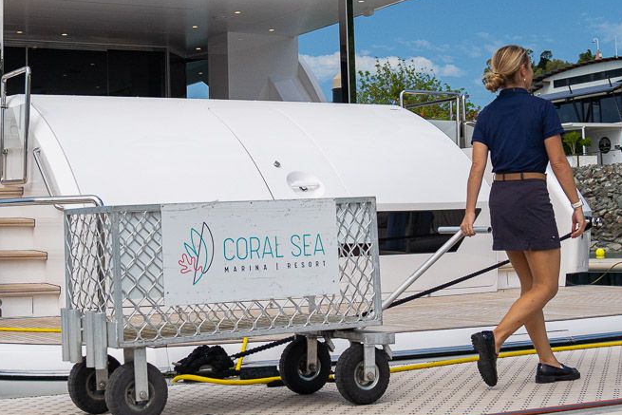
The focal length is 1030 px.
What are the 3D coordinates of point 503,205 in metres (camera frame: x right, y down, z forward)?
(0.88, -0.01, 4.72)

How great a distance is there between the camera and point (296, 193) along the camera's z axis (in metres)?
7.91

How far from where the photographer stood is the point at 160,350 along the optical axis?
5.39 metres

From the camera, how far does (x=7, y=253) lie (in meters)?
7.17

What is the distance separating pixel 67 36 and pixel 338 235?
8899 mm

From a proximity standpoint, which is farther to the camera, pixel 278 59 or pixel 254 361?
pixel 278 59

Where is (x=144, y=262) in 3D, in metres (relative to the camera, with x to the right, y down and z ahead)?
(-0.66, 0.22, 4.10)

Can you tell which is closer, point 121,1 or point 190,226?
point 190,226

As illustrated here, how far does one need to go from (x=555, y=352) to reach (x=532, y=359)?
39 cm

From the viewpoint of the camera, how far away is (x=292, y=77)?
1228 cm

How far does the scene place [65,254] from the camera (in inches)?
177

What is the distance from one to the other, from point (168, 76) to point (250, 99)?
1.60 m

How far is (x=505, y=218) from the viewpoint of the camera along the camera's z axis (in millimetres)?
4716

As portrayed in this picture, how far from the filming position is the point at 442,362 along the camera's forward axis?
5.48 m

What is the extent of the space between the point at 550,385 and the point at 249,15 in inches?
297

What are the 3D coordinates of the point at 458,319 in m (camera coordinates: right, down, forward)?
(0.92, 0.70, 6.49)

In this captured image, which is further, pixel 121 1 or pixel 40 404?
pixel 121 1

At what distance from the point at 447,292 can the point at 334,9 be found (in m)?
4.13

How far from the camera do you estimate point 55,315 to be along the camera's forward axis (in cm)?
718

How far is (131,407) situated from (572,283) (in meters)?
7.02

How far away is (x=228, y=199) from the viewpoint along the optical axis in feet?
25.2

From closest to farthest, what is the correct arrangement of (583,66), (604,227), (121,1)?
(121,1), (604,227), (583,66)

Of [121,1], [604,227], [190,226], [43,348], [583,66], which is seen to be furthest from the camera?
[583,66]
